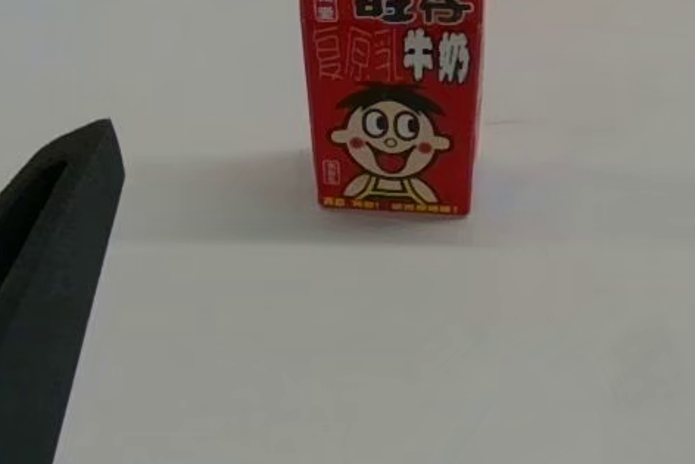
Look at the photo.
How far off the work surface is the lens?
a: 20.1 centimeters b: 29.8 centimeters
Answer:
a: 20.1 centimeters
